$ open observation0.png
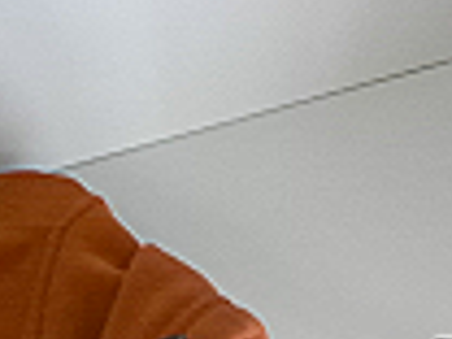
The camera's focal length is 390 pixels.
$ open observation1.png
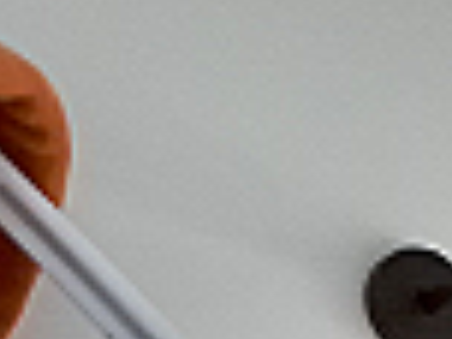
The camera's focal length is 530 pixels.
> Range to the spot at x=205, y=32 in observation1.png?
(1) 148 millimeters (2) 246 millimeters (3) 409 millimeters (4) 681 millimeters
2
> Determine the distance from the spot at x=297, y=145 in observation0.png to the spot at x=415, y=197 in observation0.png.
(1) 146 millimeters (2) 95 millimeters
2
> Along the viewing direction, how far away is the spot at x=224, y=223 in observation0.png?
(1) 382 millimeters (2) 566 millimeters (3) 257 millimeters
3
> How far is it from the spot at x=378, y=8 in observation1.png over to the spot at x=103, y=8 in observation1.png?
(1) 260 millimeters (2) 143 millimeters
2
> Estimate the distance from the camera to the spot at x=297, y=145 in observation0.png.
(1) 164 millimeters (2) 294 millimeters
2
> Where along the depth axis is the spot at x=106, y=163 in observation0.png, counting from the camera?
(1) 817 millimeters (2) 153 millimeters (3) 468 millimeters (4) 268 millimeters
4
